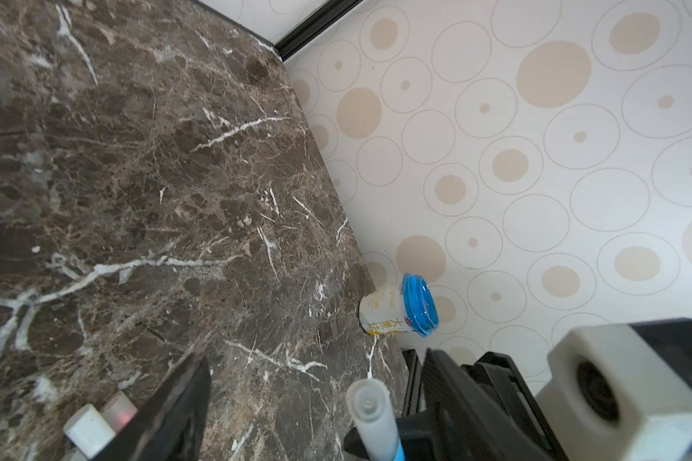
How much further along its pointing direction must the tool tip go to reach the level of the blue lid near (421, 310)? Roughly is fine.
About 28 cm, forward only.
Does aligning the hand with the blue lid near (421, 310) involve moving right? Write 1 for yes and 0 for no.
1
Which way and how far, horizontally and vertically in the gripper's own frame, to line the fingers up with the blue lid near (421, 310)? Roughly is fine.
Go 17 cm to the right and 27 cm down.
